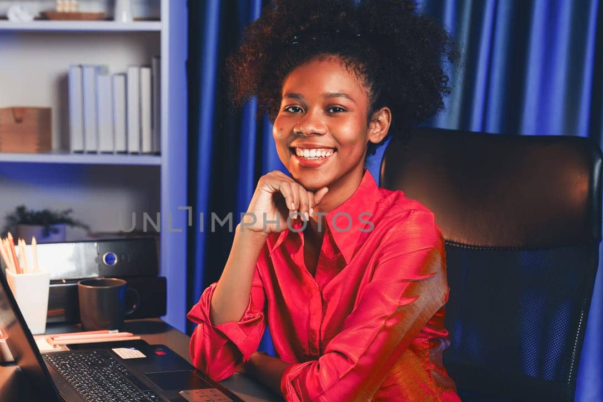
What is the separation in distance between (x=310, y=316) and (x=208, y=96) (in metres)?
1.08

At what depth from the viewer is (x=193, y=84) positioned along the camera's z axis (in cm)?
229

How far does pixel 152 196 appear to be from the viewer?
2.53m

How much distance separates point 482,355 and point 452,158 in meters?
0.38

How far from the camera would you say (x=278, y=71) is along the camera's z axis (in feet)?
5.08

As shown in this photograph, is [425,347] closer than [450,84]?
Yes

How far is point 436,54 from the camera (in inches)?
60.1

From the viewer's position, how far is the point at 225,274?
4.31 ft

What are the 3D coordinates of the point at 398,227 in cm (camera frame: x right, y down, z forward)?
(16, 5, 129)

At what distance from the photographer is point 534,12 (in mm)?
2087

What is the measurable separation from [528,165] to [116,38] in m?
1.53

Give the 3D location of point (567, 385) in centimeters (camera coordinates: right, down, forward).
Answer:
(45, 31, 133)

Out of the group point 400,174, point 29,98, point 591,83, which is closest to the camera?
point 400,174

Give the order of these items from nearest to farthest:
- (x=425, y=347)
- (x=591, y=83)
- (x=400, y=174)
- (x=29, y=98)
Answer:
1. (x=425, y=347)
2. (x=400, y=174)
3. (x=591, y=83)
4. (x=29, y=98)

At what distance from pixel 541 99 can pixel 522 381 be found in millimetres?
1010

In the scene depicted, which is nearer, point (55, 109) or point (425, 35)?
point (425, 35)

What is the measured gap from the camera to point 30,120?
2.26 metres

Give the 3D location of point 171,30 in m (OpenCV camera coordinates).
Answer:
(-0.40, -0.52, 2.33)

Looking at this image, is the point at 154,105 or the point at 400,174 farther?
the point at 154,105

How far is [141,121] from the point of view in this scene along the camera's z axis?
227 cm

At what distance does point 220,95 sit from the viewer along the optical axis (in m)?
2.27

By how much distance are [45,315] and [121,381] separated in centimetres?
37

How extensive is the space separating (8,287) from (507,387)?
2.95 ft
